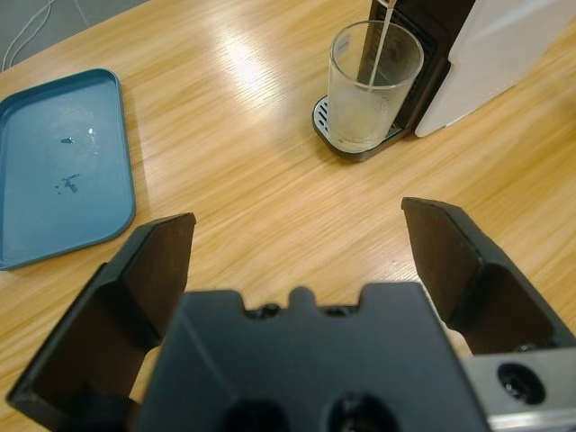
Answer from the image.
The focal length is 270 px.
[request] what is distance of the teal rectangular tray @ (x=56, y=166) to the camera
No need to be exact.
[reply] About 30 centimeters from the camera.
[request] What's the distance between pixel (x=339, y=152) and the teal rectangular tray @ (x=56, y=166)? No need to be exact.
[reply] Looks like 32 centimeters.
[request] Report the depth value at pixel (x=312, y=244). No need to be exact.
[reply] It's roughly 27 centimeters from the lens.
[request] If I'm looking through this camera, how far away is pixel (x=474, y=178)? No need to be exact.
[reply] Roughly 29 centimeters.
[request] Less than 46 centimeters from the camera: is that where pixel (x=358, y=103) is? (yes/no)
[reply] yes
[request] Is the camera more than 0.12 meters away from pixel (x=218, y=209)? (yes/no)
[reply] yes
